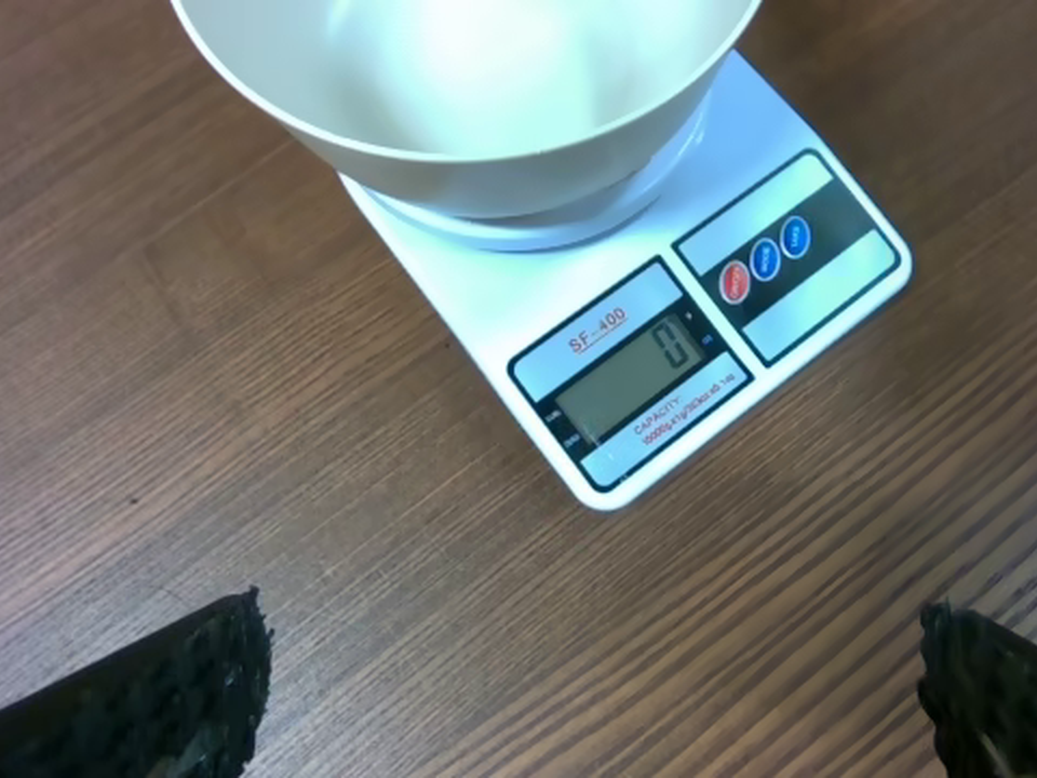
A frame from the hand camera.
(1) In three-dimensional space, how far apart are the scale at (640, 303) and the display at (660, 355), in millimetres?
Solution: About 20 millimetres.
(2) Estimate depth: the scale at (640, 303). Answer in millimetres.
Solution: 246 millimetres or so.
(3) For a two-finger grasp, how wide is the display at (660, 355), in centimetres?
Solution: 1.9 centimetres
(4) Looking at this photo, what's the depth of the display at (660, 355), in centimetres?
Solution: The camera is 24.4 centimetres from the display at (660, 355).
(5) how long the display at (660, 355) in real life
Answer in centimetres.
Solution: My estimate is 5.1 centimetres.
